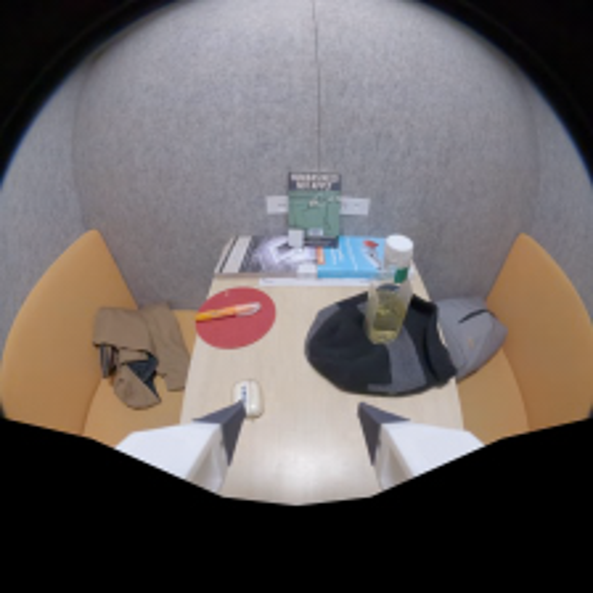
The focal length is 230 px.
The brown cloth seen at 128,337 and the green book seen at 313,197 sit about 74 cm from each other.
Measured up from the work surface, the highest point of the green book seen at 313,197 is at 21 cm.
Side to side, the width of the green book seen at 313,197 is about 13 cm.
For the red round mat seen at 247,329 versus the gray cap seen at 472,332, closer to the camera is the red round mat.
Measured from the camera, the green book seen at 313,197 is 56 cm away.
